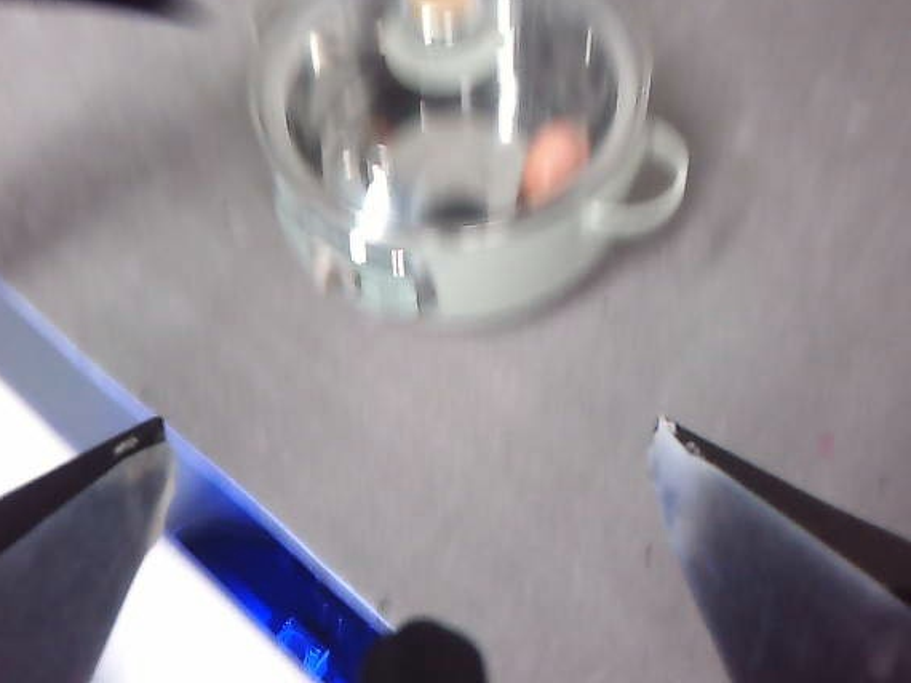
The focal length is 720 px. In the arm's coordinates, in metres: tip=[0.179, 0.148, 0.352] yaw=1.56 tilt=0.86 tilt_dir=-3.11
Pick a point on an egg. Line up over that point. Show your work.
Egg: pixel (561, 147)
Going straight down, the gripper lands at: (437, 608)
Error right in the image ≈ 0.084 m
Error up in the image ≈ 0.267 m
Image right, in the arm's axes = (cos(yaw), sin(yaw)) = (cos(1.56), sin(1.56)) = (0.011, 1.000)
Image up, in the arm's axes = (-sin(yaw), cos(yaw)) = (-1.000, 0.011)
Move = error right · image right + error up · image up = 0.084 · (0.011, 1.000) + 0.267 · (-1.000, 0.011) = (-0.266, 0.087) m
New position = tip + move = (0.179, 0.148) + (-0.266, 0.087) = (-0.087, 0.235) m
Distance to move = √((-0.266)² + 0.087²) = 0.280 m
Already lined up (within 0.02 m)? 0.280 ≥ 0.02, so no
